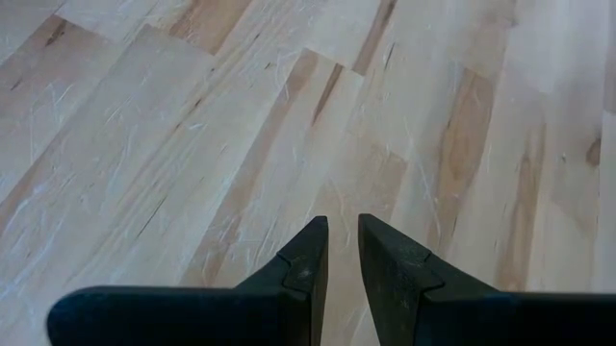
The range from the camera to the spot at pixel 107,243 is 14 centimeters.
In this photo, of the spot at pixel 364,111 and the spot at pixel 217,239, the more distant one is the spot at pixel 364,111.
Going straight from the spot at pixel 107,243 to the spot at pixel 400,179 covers 16 centimeters.
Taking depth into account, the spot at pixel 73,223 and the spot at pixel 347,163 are 14 centimeters apart.
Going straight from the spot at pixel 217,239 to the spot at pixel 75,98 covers 10 centimeters.
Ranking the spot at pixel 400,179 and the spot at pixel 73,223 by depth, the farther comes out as the spot at pixel 400,179.
